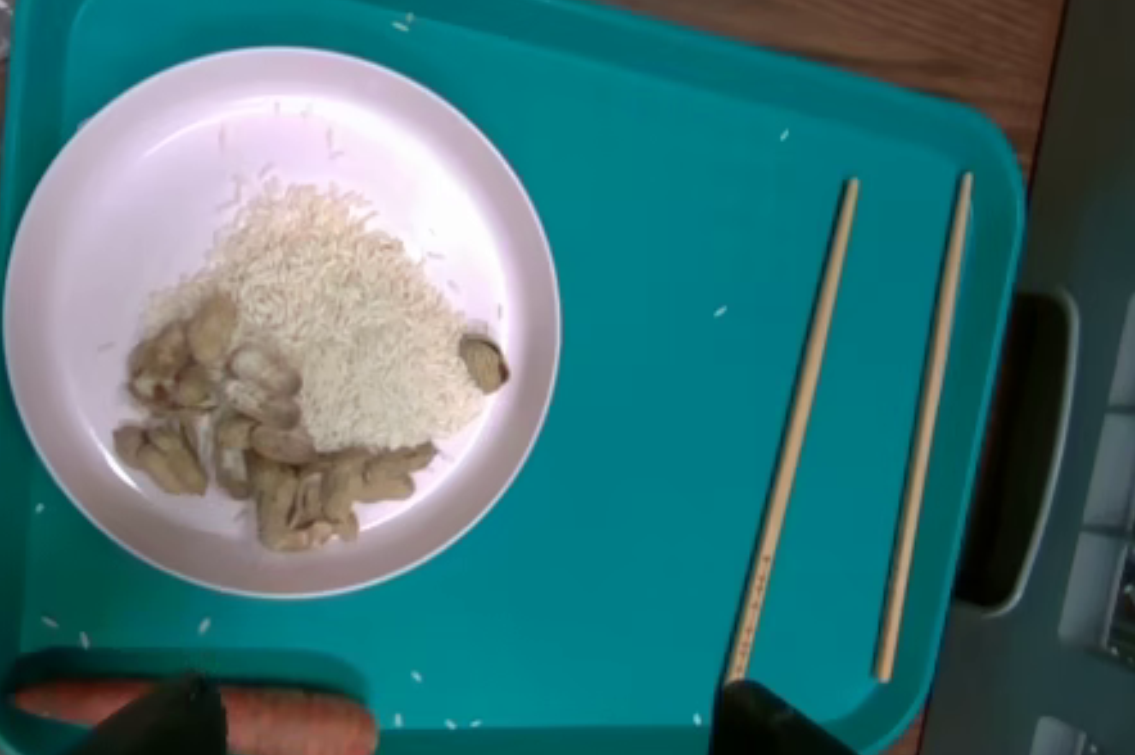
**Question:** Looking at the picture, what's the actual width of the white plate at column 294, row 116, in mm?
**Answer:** 186 mm.

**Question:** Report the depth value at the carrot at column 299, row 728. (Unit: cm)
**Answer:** 30.2 cm.

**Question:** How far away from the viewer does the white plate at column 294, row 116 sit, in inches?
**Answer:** 11.2 in.

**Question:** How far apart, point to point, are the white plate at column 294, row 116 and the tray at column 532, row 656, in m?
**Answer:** 0.229 m.

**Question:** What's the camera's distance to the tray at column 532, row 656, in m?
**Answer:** 0.348 m.

